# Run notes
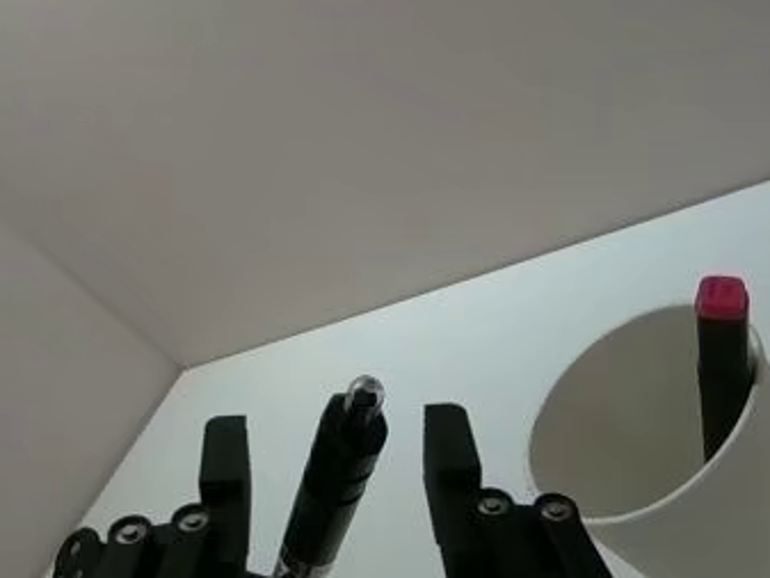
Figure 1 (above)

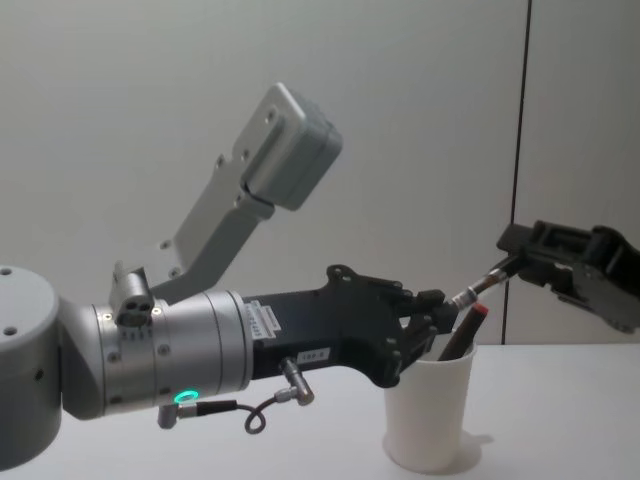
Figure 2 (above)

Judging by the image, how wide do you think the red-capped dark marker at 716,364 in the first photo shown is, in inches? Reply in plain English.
Probably around 0.6 in.
